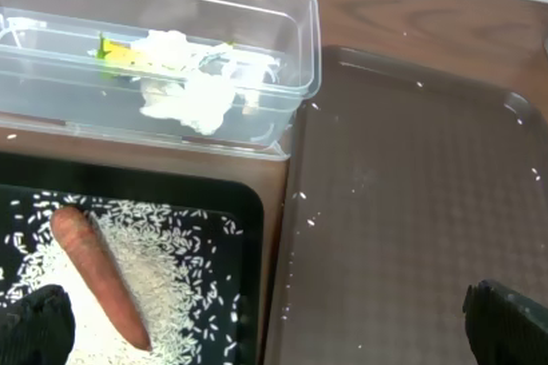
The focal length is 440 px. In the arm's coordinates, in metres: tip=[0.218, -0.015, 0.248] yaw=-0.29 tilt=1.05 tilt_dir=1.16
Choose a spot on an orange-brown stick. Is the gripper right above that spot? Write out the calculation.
Orange-brown stick: pixel (100, 274)
Spot straight below the gripper: below the picture
Error right in the picture ≈ -0.070 m
Error up in the picture ≈ 0.072 m
Picture right, in the arm's axes = (cos(yaw), sin(yaw)) = (cos(-0.29), sin(-0.29)) = (0.958, -0.286)
Picture up, in the arm's axes = (-sin(yaw), cos(yaw)) = (0.286, 0.958)
Move = error right × picture right + error up × picture up = -0.070 × (0.958, -0.286) + 0.072 × (0.286, 0.958) = (-0.046, 0.089) m
Goal = tip + move = (0.218, -0.015) + (-0.046, 0.089) = (0.172, 0.074) m
Length of the move = √((-0.046)² + 0.089²) = 0.100 m
Lined up (within 0.02 m)? 0.100 ≥ 0.02, so no
